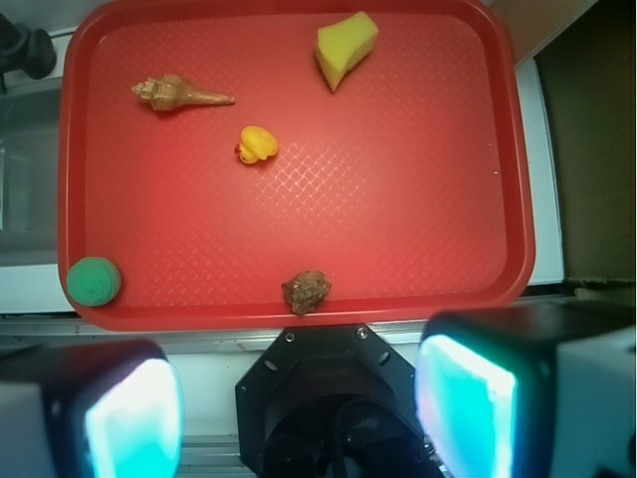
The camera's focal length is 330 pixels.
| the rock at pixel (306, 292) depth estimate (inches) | 9.9 |
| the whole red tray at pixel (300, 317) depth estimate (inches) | 10.4 |
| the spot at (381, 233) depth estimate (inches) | 11.1 |
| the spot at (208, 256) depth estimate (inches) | 10.9 |
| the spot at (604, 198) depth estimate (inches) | 9.7 |
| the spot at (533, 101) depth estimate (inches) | 11.6 |
